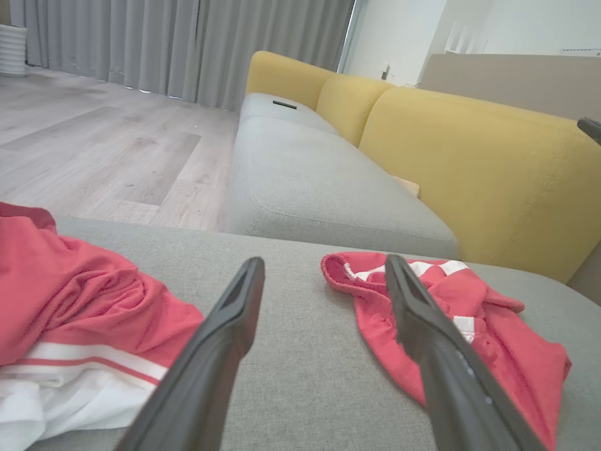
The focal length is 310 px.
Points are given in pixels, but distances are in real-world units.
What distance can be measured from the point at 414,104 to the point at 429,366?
4.340 feet

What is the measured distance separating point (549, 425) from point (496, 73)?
137.7 centimetres

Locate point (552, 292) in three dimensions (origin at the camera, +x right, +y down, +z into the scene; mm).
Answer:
(453, 121, 504)

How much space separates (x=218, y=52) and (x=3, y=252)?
11.954 ft

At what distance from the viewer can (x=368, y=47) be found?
2.652 metres

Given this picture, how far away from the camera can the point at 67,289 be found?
18.8 centimetres

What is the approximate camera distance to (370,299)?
11.85 inches

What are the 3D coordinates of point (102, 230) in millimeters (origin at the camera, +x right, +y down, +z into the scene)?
(-232, 7, 373)

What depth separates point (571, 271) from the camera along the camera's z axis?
74.5 centimetres

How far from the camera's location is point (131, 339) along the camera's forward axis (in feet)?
0.667

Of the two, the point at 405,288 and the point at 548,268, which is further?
the point at 548,268

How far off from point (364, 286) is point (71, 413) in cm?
24.7

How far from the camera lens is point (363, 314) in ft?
0.979

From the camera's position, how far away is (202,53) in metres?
3.270

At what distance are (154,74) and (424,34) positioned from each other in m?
2.722

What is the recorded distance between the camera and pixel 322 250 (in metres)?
0.442

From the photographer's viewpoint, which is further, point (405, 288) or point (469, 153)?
point (469, 153)

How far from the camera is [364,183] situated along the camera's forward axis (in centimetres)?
84.2

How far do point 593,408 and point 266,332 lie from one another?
33.7cm

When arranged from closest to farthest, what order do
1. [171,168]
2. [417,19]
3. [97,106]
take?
[171,168] < [417,19] < [97,106]

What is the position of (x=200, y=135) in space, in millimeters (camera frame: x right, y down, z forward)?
(-719, -646, 2282)

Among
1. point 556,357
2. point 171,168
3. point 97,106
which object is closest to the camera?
point 556,357
